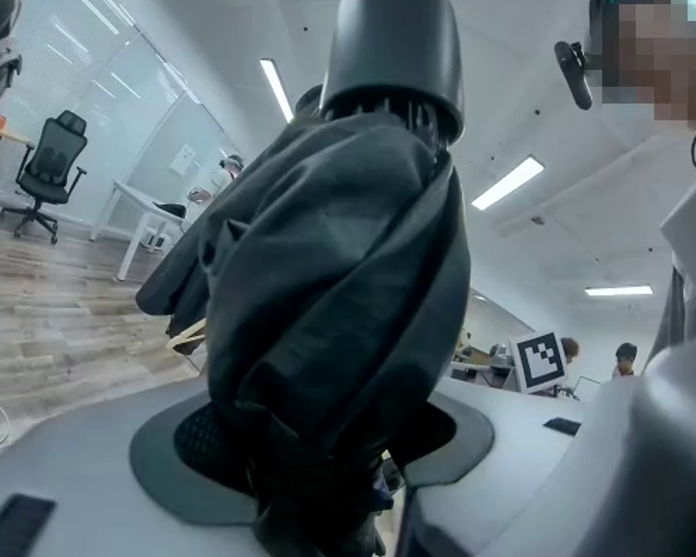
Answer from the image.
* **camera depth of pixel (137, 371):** 0.79m
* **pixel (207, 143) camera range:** 2.83m
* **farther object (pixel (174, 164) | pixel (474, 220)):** pixel (474, 220)
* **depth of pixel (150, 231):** 2.27m
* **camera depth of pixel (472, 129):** 2.51m
